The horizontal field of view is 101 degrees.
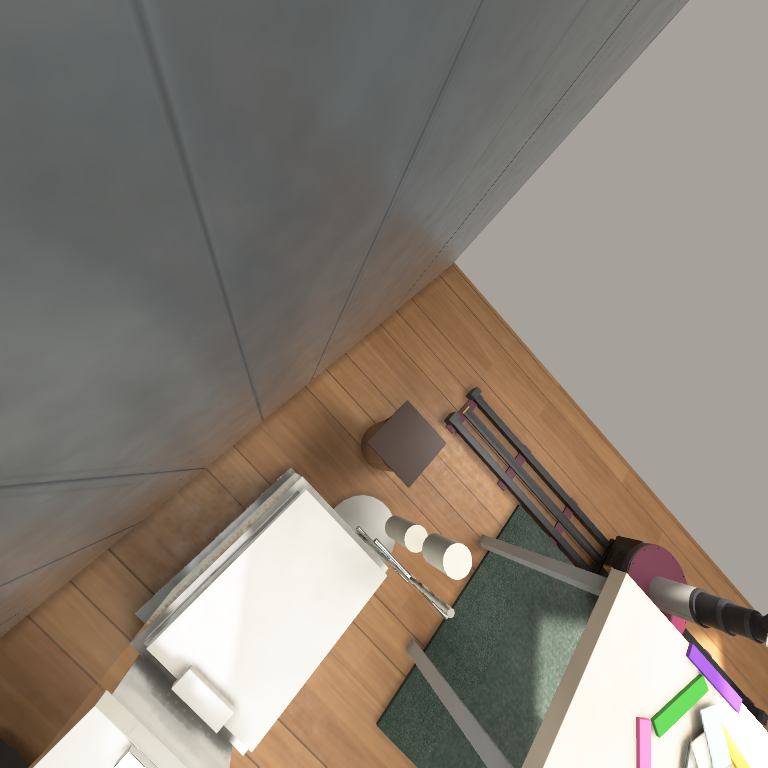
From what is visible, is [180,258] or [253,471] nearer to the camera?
[180,258]

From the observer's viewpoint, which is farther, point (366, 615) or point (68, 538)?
point (366, 615)

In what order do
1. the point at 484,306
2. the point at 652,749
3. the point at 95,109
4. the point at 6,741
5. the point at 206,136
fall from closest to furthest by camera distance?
1. the point at 95,109
2. the point at 206,136
3. the point at 652,749
4. the point at 6,741
5. the point at 484,306

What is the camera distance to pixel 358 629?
1413 millimetres

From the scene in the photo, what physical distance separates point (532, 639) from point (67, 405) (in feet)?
7.074

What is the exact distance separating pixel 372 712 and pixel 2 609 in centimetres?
136.9

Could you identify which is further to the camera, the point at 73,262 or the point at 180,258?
the point at 180,258

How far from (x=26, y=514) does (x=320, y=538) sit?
67.0 centimetres

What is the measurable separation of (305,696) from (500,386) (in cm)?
178.4

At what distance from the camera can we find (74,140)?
152mm

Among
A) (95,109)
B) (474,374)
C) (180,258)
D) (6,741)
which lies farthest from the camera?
(474,374)

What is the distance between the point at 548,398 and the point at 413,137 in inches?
79.94

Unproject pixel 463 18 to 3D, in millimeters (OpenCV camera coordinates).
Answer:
(71, -325, 280)

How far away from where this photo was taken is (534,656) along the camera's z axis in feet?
5.317

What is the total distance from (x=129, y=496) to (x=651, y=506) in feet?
9.429

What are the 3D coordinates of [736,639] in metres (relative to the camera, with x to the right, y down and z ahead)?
(2.381, 1.725, 2.125)

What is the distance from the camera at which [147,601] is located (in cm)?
118.9

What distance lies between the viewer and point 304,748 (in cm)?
125.6

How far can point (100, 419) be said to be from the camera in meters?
0.383

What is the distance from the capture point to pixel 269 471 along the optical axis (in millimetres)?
1443

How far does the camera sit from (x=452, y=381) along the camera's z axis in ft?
6.130

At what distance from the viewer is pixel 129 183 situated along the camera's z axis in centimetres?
18.6

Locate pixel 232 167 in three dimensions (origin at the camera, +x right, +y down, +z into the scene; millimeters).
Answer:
(-111, -158, 230)
